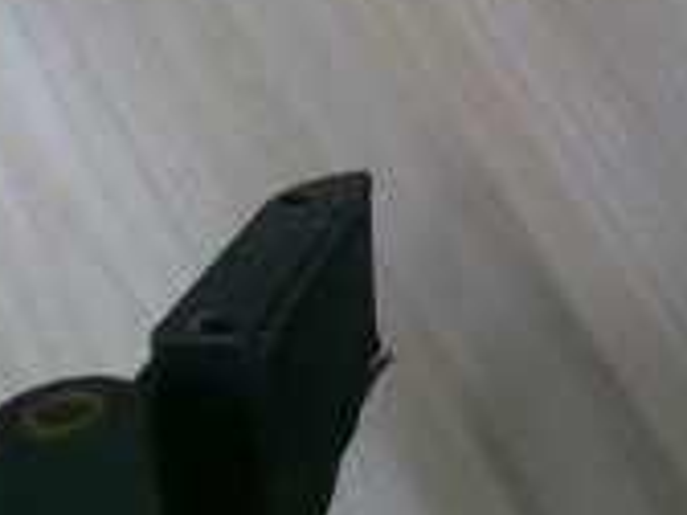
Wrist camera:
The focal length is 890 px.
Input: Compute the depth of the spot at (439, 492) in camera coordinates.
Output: It's 13.0 cm away.
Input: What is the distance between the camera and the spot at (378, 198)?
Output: 13.6 cm from the camera.
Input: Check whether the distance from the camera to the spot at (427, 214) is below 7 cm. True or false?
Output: false
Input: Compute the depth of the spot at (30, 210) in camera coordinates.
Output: I'd say 14.5 cm.
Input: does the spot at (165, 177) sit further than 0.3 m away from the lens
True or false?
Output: false
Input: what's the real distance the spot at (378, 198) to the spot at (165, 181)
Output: About 3.2 cm.
